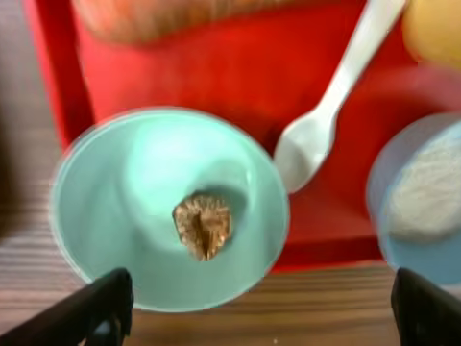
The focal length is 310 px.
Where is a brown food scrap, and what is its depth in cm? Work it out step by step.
Pixel: (201, 214)
Opposite edges: (182, 243), (225, 203)
Size in the image = √((225 − 182)² + (243 − 203)²) = 59 px
Actual size ≈ 3.6 cm
Distance from the camera = focal length × actual size / size in the image = 310 × 3.6 / 59 = 18.9 cm
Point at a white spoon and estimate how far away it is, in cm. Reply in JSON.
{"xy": [307, 135], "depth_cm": 19.4}
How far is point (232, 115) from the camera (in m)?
0.192
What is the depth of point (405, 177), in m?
0.208
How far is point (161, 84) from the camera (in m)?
0.180
